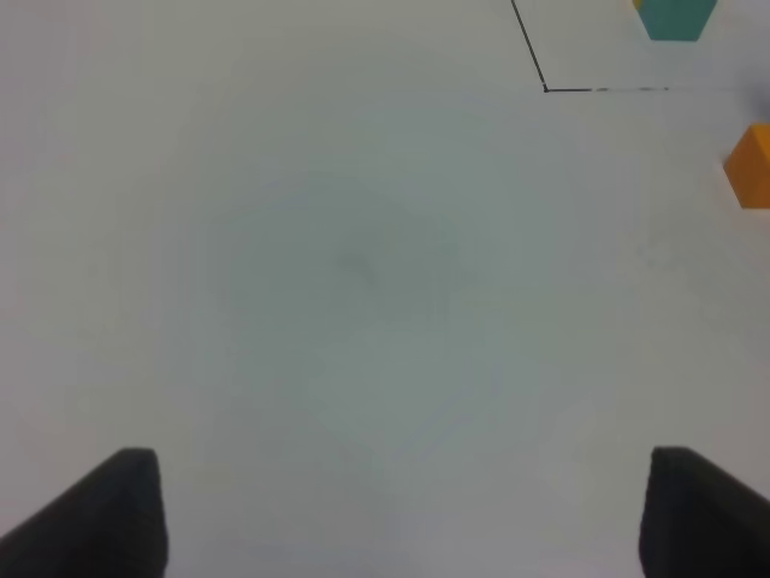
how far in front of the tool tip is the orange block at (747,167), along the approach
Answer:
The approach-axis offset between the TCP and the orange block at (747,167) is 374 millimeters.
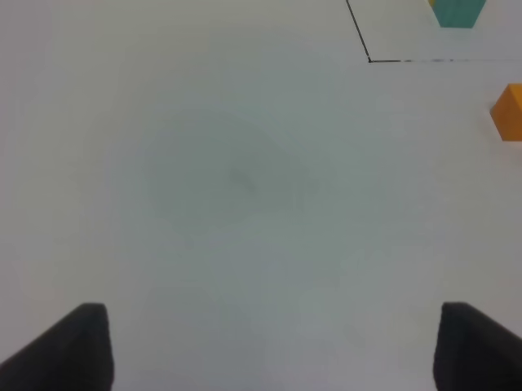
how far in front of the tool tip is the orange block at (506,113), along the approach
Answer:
The approach-axis offset between the TCP and the orange block at (506,113) is 374 millimeters.
